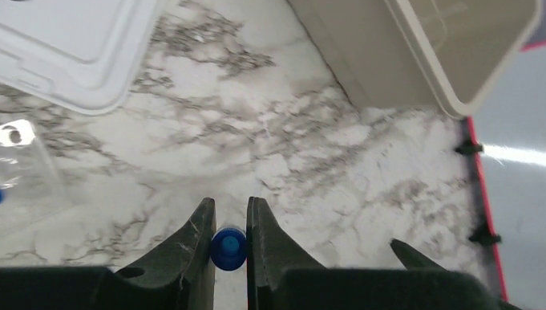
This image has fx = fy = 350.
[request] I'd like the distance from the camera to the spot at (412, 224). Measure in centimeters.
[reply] 52 cm.
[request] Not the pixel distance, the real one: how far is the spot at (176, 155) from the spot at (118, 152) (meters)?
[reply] 0.05 m.
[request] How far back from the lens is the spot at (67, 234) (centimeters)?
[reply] 29 cm.
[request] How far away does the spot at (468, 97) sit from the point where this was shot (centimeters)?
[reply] 35 cm.
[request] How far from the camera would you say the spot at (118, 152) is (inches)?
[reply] 12 in.
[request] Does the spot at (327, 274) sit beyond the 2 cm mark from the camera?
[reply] Yes.
